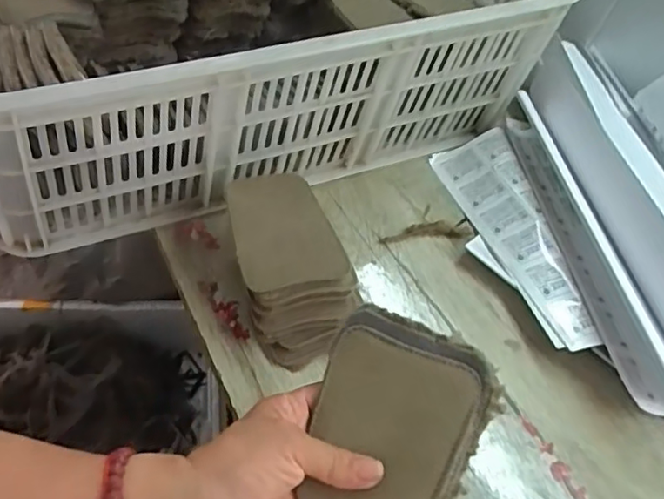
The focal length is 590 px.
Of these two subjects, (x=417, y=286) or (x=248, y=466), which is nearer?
(x=248, y=466)

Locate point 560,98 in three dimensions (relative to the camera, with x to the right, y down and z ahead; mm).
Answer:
(260, -181, 729)

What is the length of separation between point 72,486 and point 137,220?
0.278 m

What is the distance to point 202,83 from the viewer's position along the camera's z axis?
431mm

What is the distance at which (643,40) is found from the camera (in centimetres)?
81.6

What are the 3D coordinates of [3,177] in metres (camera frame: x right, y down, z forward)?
(-0.256, -0.055, 0.419)

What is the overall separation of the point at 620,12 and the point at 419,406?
65.3cm

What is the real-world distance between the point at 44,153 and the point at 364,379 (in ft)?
0.936

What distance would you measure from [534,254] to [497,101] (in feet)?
0.634

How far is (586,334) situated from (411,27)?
308mm

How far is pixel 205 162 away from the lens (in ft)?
1.719

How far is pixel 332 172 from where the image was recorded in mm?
651

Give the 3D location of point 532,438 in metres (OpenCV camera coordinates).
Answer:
(0.154, 0.147, 0.538)

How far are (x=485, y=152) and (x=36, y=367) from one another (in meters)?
0.668

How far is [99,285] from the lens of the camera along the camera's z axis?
2.881ft

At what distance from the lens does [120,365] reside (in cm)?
87.6

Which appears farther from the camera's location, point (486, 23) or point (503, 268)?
point (503, 268)

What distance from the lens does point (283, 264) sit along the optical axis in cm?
47.8

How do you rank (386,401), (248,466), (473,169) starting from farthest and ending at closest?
1. (473,169)
2. (386,401)
3. (248,466)

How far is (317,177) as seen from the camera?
63.9 centimetres

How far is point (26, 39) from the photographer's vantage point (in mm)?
429

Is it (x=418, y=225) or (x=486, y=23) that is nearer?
(x=486, y=23)

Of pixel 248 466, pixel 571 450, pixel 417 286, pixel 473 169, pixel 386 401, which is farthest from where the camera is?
pixel 473 169
